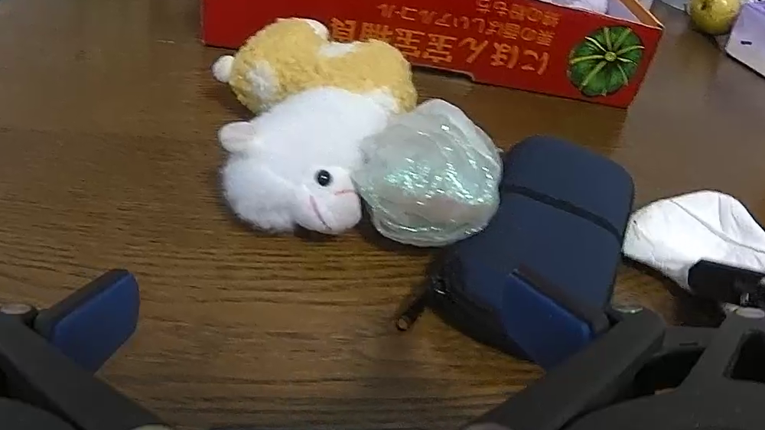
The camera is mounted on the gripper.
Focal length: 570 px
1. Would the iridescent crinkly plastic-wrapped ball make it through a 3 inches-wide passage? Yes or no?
Yes.
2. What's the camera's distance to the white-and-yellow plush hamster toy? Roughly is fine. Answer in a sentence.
That's 10 inches.
